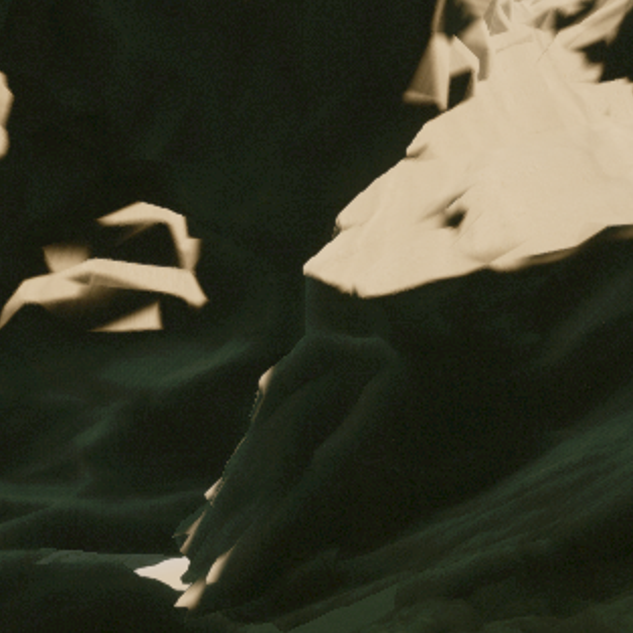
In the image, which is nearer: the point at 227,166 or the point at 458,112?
the point at 458,112

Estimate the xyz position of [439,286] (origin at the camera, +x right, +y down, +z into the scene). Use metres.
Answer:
(1.23, -0.33, 6.39)

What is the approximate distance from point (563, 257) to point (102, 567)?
1620cm

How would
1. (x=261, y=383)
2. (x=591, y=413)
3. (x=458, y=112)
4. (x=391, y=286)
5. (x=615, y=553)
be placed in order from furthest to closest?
(x=615, y=553)
(x=458, y=112)
(x=261, y=383)
(x=591, y=413)
(x=391, y=286)

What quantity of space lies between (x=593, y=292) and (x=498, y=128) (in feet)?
18.0

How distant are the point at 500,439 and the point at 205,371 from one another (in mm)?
7848

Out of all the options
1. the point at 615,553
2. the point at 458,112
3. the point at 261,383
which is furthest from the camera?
the point at 615,553

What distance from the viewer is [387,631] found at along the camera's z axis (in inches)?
537

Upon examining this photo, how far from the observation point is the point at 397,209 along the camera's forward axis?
28.0ft

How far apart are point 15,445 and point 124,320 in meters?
4.07

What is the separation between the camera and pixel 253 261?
37.9ft

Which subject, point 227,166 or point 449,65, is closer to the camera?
point 449,65

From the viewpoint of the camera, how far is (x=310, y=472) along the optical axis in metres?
7.30

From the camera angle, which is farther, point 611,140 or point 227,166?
point 227,166

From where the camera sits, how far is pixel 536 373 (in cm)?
661

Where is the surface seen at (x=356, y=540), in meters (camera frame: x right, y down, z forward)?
(0.42, 2.25, 6.82)

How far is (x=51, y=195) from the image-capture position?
10.7m

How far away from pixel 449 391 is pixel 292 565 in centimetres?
282

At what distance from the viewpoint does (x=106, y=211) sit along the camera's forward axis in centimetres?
1044

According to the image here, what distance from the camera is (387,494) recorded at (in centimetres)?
692

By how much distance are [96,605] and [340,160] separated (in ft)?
39.4

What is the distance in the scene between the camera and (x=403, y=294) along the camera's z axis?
649 centimetres

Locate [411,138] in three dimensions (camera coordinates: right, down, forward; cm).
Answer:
(169, -320, 1122)
